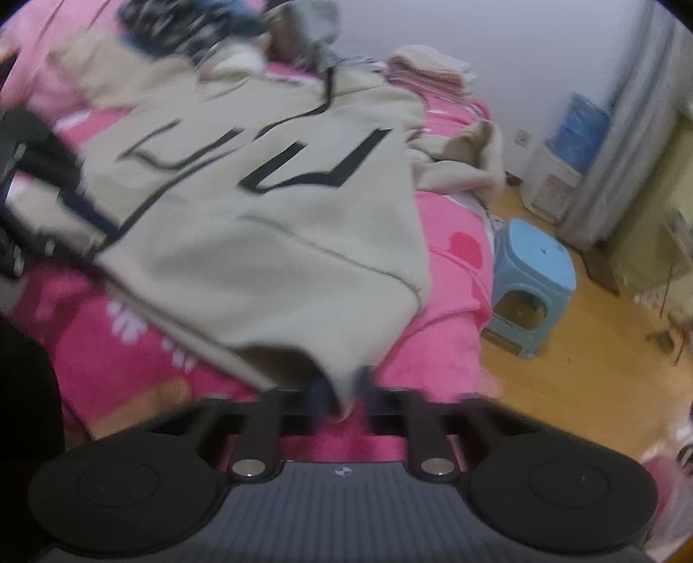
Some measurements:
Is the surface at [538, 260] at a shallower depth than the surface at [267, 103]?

No.

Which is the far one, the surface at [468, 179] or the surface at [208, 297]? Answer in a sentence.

Out of the surface at [468, 179] and the surface at [208, 297], the one further from the camera is the surface at [468, 179].

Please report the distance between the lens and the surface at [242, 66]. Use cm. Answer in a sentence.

The surface at [242, 66] appears at a camera distance of 53.6 centimeters.

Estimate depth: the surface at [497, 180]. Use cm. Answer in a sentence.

The surface at [497, 180] has a depth from the camera of 34.5 centimeters.

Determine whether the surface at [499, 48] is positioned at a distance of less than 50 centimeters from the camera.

No.

